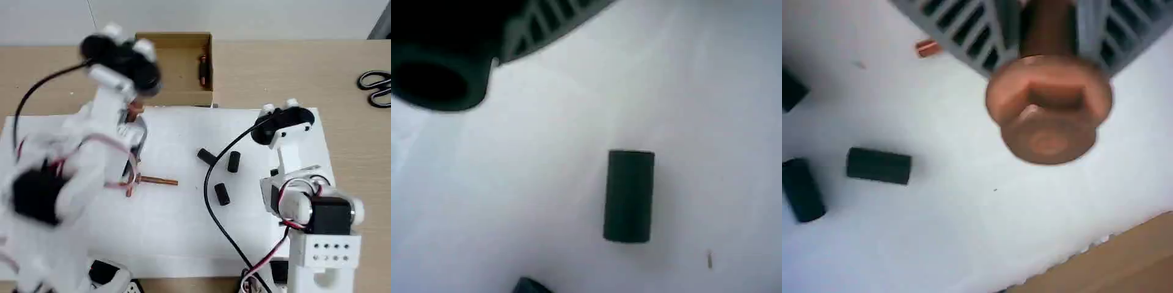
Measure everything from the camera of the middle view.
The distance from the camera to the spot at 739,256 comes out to 163 millimeters.
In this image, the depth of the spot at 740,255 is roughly 163 millimeters.
